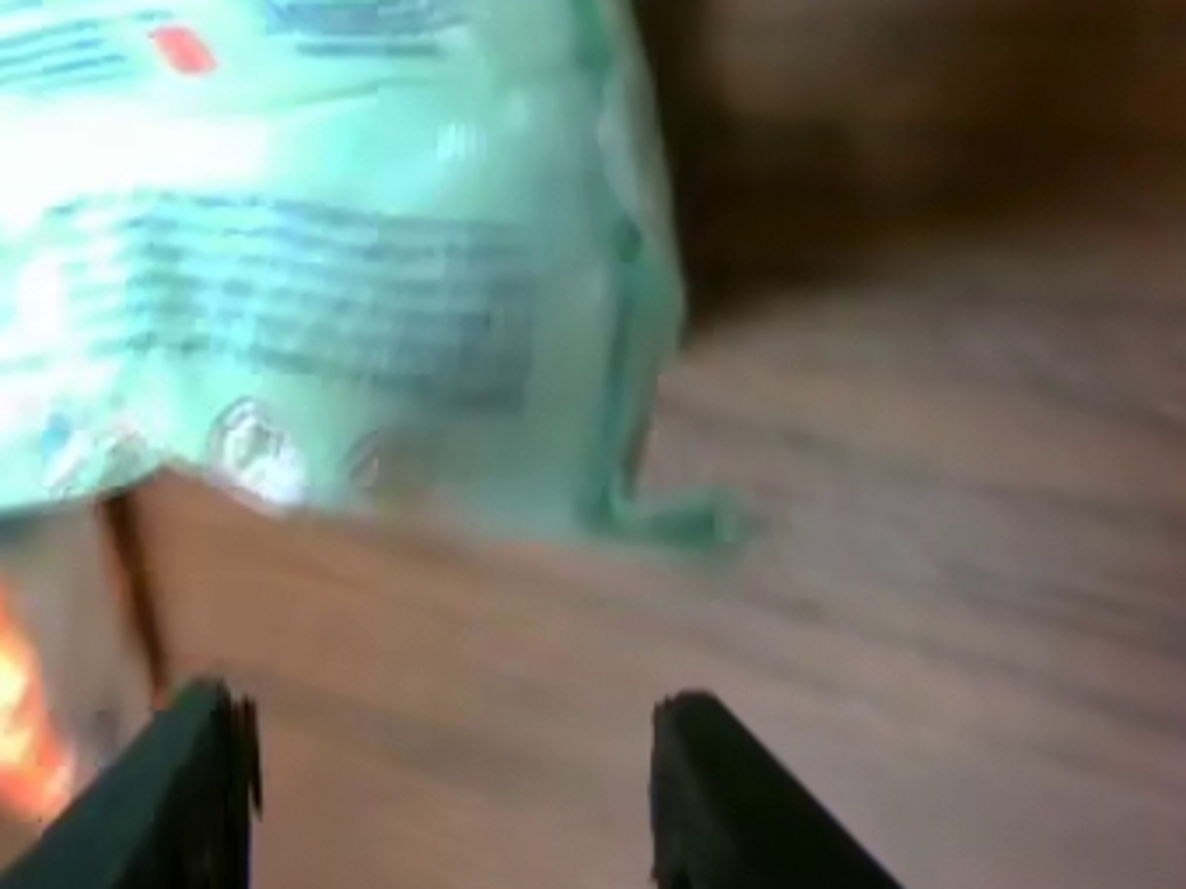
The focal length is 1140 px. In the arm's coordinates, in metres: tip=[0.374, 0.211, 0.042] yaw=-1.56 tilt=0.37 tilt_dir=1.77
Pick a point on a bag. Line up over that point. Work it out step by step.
Bag: pixel (197, 99)
Where the gripper would land: (621, 451)
Error right in the picture ~ -0.034 m
Error up in the picture ~ 0.045 m
Picture right, in the arm's axes = (cos(yaw), sin(yaw)) = (cos(-1.56), sin(-1.56)) = (0.011, -1.000)
Picture up, in the arm's axes = (-sin(yaw), cos(yaw)) = (1.000, 0.011)
Move = error right * picture right + error up * picture up = -0.034 * (0.011, -1.000) + 0.045 * (1.000, 0.011) = (0.045, 0.034) m
Target = tip + move = (0.374, 0.211) + (0.045, 0.034) = (0.419, 0.245) m
Length of the move = sqrt(0.045**2 + 0.034**2) = 0.056 m
Lined up to begin with (within 0.02 m)? 0.056 >= 0.02, so no
